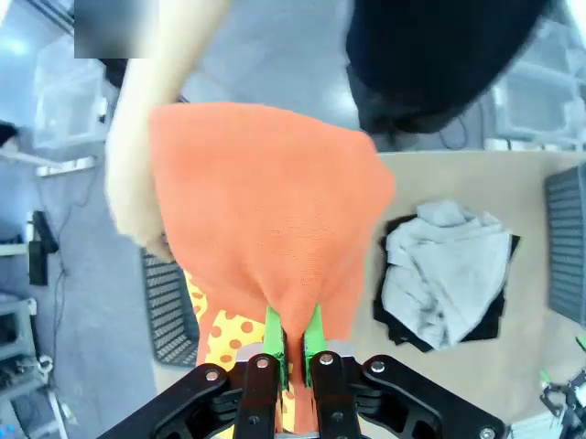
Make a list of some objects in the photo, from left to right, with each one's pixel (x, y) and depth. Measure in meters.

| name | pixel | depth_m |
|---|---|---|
| clear plastic bin | [57, 62] | 1.626 |
| clear plastic bin | [70, 112] | 1.647 |
| dark gray plastic basket | [173, 325] | 0.566 |
| light gray cloth | [450, 262] | 0.467 |
| black cloth | [488, 328] | 0.449 |
| clear plastic bin | [531, 103] | 1.315 |
| dark gray plastic basket | [566, 190] | 0.458 |

